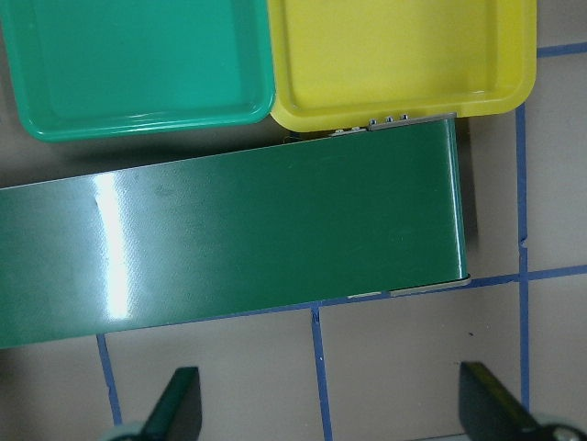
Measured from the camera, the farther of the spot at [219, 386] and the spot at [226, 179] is the spot at [219, 386].
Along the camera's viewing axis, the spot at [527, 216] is 46.8 cm out.
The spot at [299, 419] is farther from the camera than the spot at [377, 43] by 7.9 cm.
